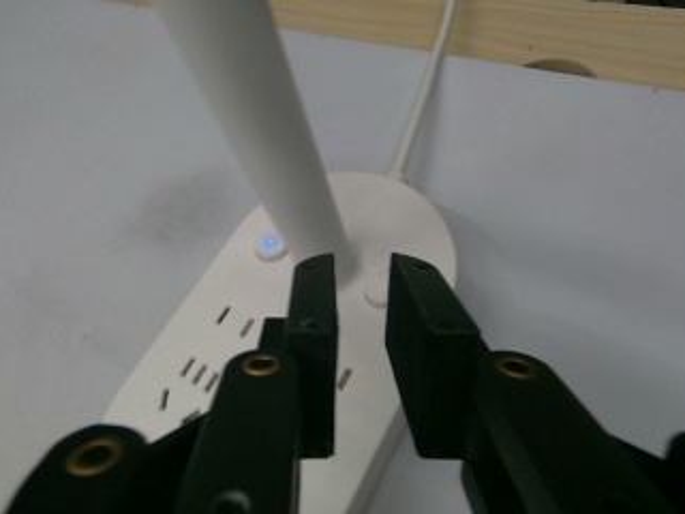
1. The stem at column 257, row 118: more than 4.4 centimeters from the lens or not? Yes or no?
Yes.
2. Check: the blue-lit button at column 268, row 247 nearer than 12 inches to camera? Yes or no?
Yes.
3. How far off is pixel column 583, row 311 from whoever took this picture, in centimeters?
18.6
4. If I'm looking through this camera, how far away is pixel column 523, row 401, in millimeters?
65
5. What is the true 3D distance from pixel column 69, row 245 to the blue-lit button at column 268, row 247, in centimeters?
14.6
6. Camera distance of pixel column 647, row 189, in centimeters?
20.6
